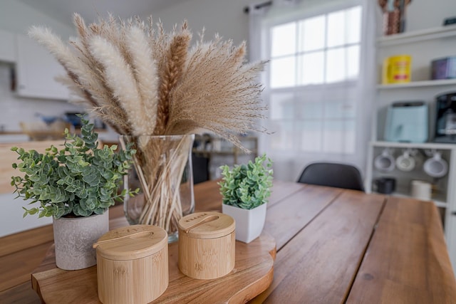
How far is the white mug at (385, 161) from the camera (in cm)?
204.9
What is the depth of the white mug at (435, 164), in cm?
183.4
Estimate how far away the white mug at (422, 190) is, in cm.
181.4
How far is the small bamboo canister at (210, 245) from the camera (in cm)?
43.4
